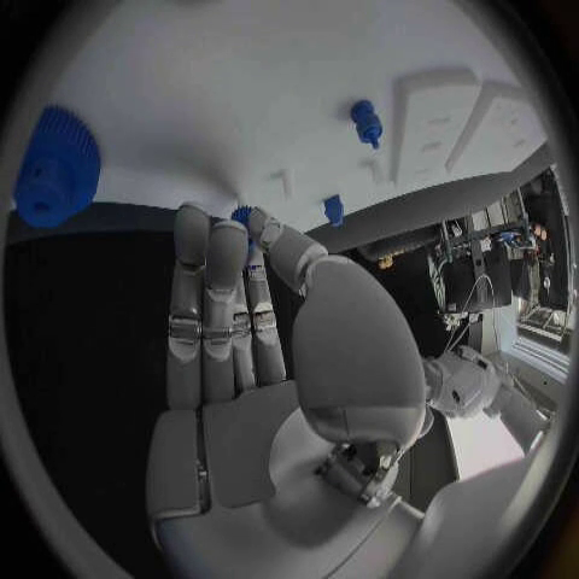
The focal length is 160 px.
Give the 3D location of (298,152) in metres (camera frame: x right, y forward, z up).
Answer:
(0.009, 0.092, 0.071)

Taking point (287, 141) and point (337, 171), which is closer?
point (287, 141)

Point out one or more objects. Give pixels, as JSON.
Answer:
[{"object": "blue gear", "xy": [54, 163]}]

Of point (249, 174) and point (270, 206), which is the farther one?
point (270, 206)

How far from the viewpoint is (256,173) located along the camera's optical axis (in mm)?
104

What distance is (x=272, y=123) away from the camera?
6.7 centimetres

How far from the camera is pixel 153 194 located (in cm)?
8.4

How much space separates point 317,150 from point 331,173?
0.03 meters

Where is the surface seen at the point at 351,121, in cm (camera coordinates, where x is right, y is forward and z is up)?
(3.8, 7.0, 7.7)

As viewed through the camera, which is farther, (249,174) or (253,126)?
(249,174)

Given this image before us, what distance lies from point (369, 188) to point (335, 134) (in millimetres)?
96

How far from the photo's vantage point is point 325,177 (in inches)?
4.93

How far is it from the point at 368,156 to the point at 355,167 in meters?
0.01

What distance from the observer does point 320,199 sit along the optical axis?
6.49 inches

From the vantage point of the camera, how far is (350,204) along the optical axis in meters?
0.19

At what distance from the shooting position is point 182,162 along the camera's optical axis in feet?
0.23

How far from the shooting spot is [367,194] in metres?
0.17
